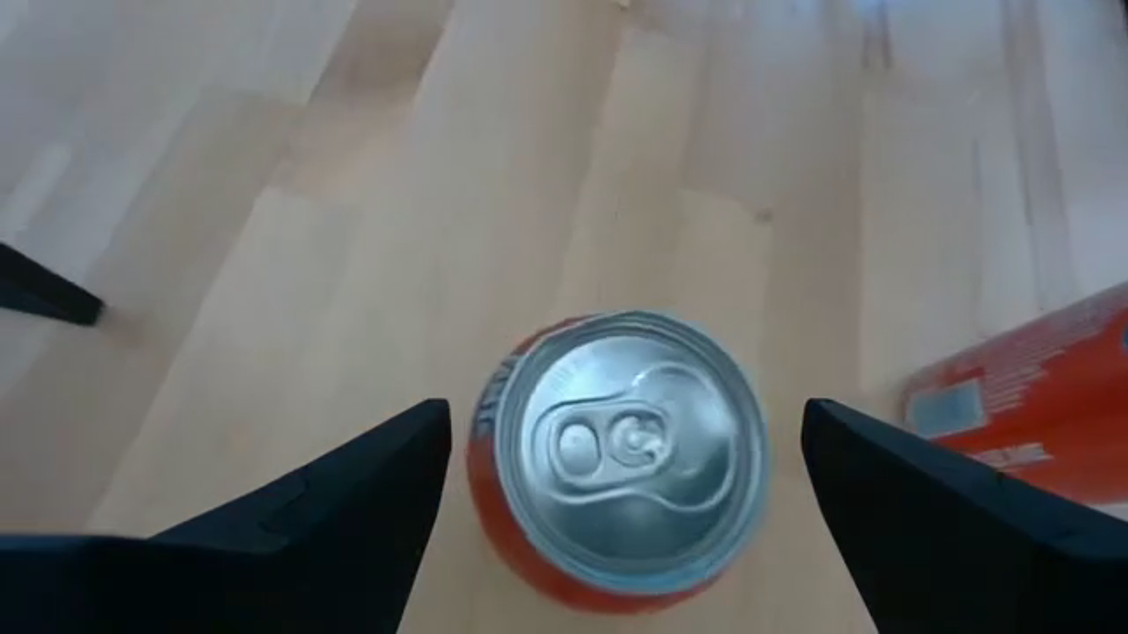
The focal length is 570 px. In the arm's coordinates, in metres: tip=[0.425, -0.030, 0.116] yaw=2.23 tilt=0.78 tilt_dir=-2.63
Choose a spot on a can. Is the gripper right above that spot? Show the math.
Can: pixel (1019, 404)
Going straight down, the gripper lands at: (550, 500)
Offset right in the picture ~ 0.149 m
Offset up in the picture ~ 0.025 m
Picture right, in the arm's axes = (cos(yaw), sin(yaw)) = (cos(2.23), sin(2.23)) = (-0.612, 0.790)
Picture up, in the arm's axes = (-sin(yaw), cos(yaw)) = (-0.790, -0.612)
Move = offset right * picture right + offset up * picture up = 0.149 * (-0.612, 0.790) + 0.025 * (-0.790, -0.612) = (-0.111, 0.102) m
Target = tip + move = (0.425, -0.030) + (-0.111, 0.102) = (0.314, 0.072) m
Length of the move = sqrt((-0.111)**2 + 0.102**2) = 0.151 m
Lined up (within 0.02 m)? 0.151 >= 0.02, so no
